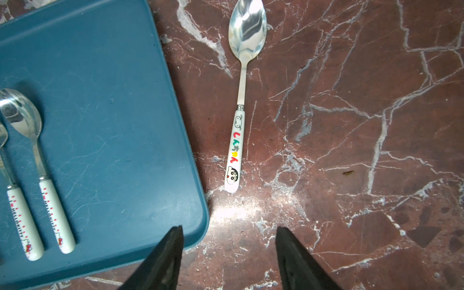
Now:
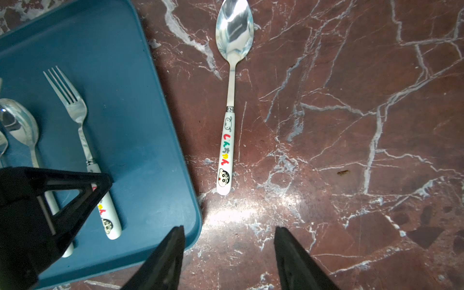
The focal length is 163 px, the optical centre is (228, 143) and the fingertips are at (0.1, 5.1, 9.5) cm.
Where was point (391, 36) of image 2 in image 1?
[398, 42]
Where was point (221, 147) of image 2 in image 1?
[230, 145]
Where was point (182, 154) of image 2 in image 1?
[192, 151]
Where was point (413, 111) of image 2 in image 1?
[417, 115]
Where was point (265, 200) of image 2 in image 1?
[272, 198]
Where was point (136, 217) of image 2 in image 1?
[141, 214]
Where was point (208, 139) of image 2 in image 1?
[217, 136]
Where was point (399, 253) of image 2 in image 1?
[398, 252]
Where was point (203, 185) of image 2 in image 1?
[210, 182]
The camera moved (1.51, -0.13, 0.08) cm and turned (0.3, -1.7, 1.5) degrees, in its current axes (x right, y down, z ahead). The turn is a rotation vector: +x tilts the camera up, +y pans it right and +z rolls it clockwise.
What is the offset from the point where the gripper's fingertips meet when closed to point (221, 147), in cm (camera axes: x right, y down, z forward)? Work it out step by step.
Same point in image 1: (230, 145)
Lens distortion: small
Corrected for the turn = (230, 145) rotated by (-0.3, 1.7, -1.5) degrees = (235, 146)
Disparity in x = 235 - 221 = 14 px
Pixels from centre = 235 - 228 = 7 px
Depth = (focal length × move right - pixels from centre × move ahead) / disparity = (163 × 1.51 - 7 × 0.08) / 14 = (246.13 - 0.56) / 14 = 245.57 / 14 = 17.5 cm
Right of the camera = (x - centre x) × depth / focal length = (221 - 228) × 17.5 / 163 = -0.8 cm
Down from the camera = (y - centre y) × depth / focal length = (147 - 143) × 17.5 / 163 = 0.4 cm
From the fingertips = (right, down, depth) - fingertips = (-0.8, 0.4, 17.5) - (0.1, 5.1, 9.5) = (-0.9, -4.7, 8.0) cm
Between the fingers? no
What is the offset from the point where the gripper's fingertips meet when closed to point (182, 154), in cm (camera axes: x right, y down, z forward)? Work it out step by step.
Same point in image 1: (192, 151)
Lens distortion: small
Corrected for the turn = (192, 151) rotated by (-0.3, 1.7, -1.5) degrees = (197, 153)
Disparity in x = 197 - 182 = 15 px
Pixels from centre = 197 - 228 = -31 px
Depth = (focal length × move right - pixels from centre × move ahead) / disparity = (163 × 1.51 - (-31) × 0.08) / 15 = (246.13 - (-2.48)) / 15 = 248.61 / 15 = 16.6 cm
Right of the camera = (x - centre x) × depth / focal length = (182 - 228) × 16.6 / 163 = -4.7 cm
Down from the camera = (y - centre y) × depth / focal length = (154 - 143) × 16.6 / 163 = 1.1 cm
From the fingertips = (right, down, depth) - fingertips = (-4.7, 1.1, 16.6) - (0.1, 5.1, 9.5) = (-4.8, -4.0, 7.1) cm
Between the fingers? no
